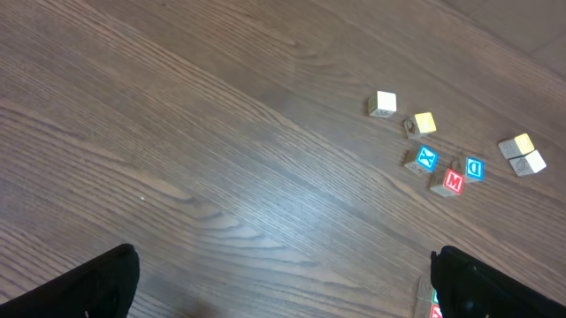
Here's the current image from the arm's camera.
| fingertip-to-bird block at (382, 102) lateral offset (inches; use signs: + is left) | -5.7 |
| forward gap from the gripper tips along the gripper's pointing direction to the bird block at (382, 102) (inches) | 13.5 |
